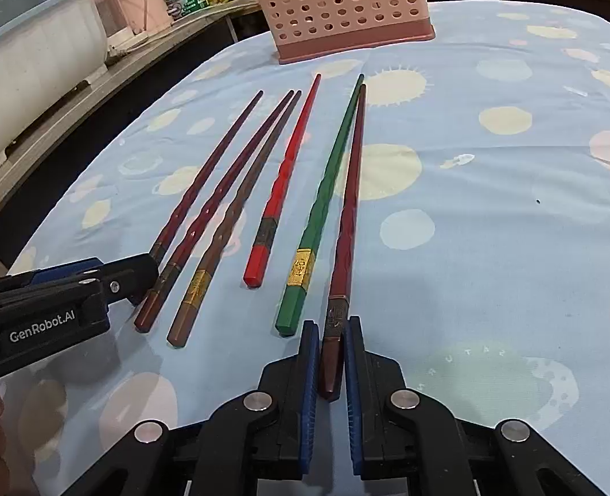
Which object has the greater depth, the spot at column 459, row 107 or the spot at column 99, row 307?
spot at column 459, row 107
What is the depth value of the spot at column 363, row 108 in m?
0.238
Does the spot at column 404, row 298 appear closer to the camera than the spot at column 215, row 263 in this picture? (Y/N)
Y.
Is the spot at column 434, row 349 nearer the camera than the spot at column 158, row 435, or is it the reverse?
spot at column 158, row 435
